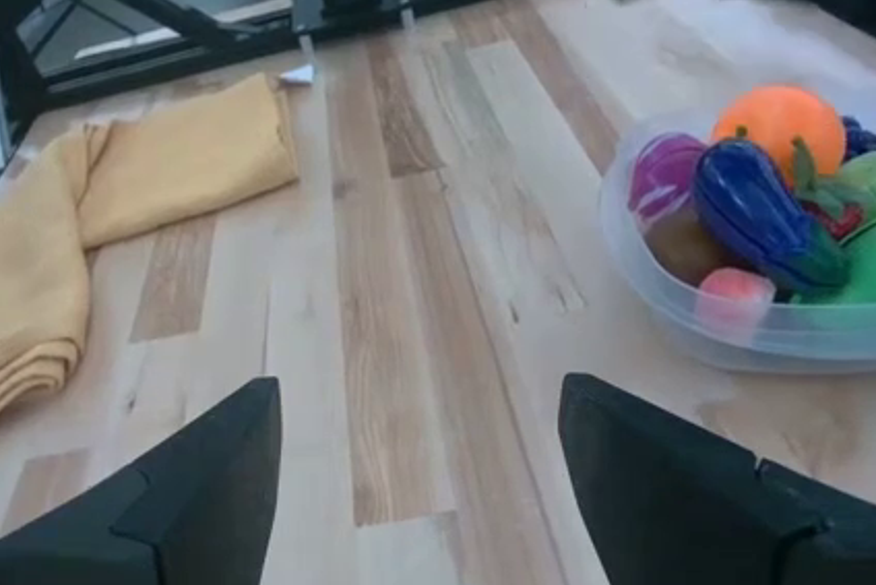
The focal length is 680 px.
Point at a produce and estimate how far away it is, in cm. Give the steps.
Location: (779, 116)
Edges: (735, 100), (840, 163)
Size in pixels = √((840 - 735)² + (163 - 100)²) = 122 px
Real size ≈ 5.2 cm
Depth = focal length · real size / size in pixels = 680 · 5.2 / 122 = 29.0 cm
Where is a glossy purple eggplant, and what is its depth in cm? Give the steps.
Location: (757, 220)
Edges: (705, 151), (815, 290)
Size in pixels = √((815 - 705)² + (290 - 151)²) = 177 px
Real size ≈ 7.1 cm
Depth = focal length · real size / size in pixels = 680 · 7.1 / 177 = 27.3 cm
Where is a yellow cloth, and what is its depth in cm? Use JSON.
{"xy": [122, 176], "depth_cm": 55.4}
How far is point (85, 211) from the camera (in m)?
0.52
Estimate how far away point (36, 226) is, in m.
0.49
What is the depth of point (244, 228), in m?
0.48
